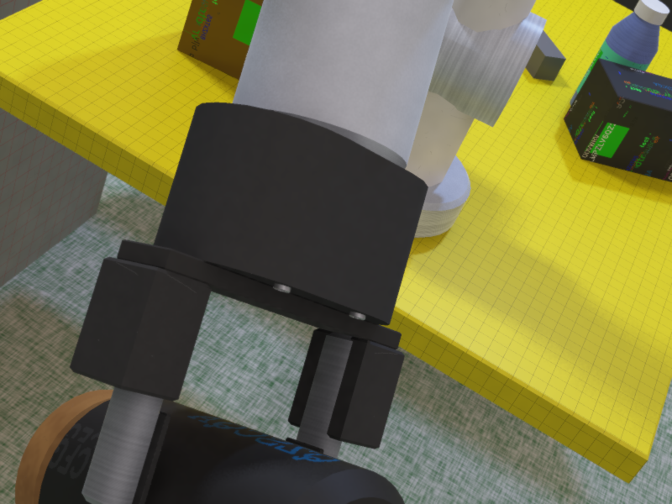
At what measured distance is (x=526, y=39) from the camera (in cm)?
77.7

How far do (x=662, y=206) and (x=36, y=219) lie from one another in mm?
1017

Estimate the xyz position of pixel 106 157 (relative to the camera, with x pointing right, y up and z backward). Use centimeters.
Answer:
(-17.1, 7.0, -83.6)

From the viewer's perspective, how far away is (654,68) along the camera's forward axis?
4.214 ft

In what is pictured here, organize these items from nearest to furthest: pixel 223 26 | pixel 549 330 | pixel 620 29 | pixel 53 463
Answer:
1. pixel 53 463
2. pixel 549 330
3. pixel 223 26
4. pixel 620 29

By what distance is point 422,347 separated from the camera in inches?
31.53

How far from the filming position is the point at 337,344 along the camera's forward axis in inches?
14.50

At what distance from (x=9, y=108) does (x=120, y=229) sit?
3.564 ft

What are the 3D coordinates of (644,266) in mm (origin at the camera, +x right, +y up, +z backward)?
(262, -12, -953)

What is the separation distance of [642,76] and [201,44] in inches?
16.64

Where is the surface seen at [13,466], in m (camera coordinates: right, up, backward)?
(-0.431, -0.286, -1.497)

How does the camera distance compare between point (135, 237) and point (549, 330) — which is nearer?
point (549, 330)

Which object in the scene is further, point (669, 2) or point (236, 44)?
point (669, 2)

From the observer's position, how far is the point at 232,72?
0.948 metres

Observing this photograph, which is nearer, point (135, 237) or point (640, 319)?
point (640, 319)

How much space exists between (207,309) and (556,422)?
1.133m

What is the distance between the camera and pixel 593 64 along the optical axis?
110.8 centimetres

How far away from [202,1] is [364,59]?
62.4cm

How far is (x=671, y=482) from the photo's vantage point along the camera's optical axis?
1.936 m

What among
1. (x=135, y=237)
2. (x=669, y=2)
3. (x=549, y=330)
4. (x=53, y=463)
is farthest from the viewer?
(x=135, y=237)

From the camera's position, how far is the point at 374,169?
1.084ft

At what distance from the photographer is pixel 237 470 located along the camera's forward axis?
0.992ft

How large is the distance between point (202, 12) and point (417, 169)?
232mm
